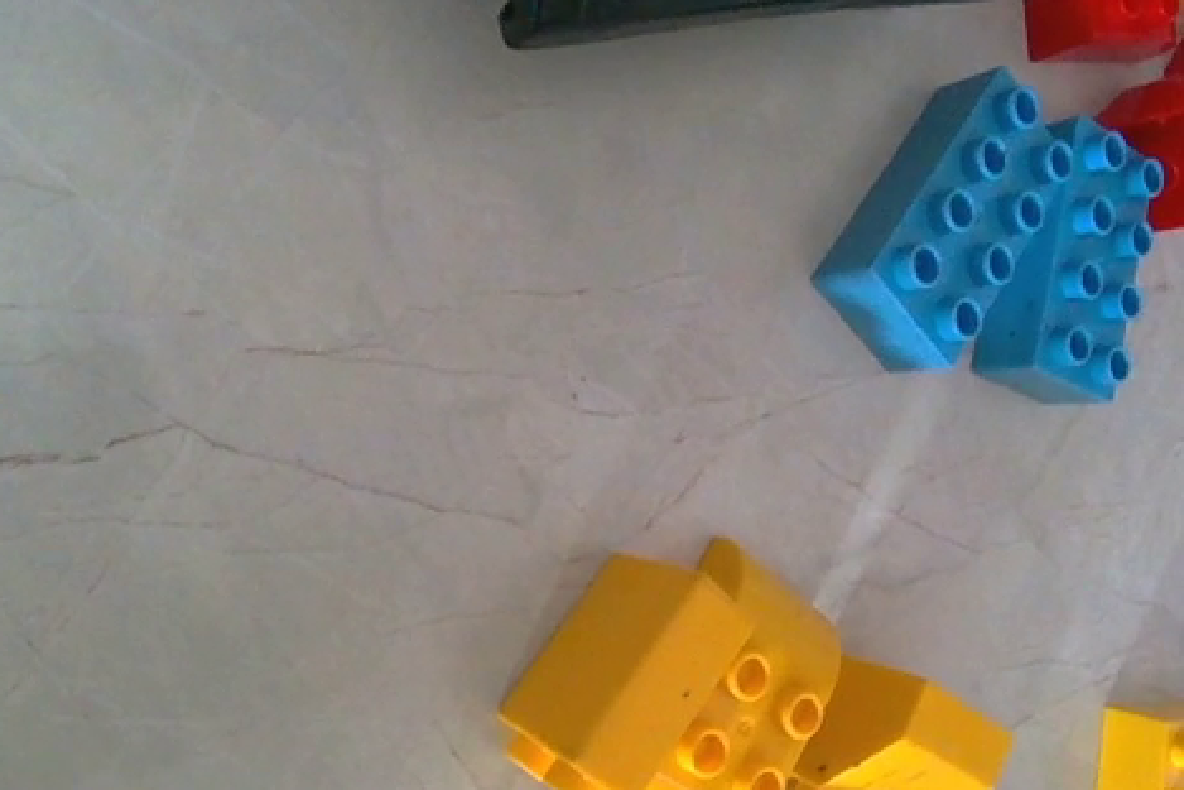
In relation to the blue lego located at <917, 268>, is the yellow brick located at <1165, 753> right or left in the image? right
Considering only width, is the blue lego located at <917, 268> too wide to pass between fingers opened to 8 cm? No.
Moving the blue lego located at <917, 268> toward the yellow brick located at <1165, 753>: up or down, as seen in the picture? down
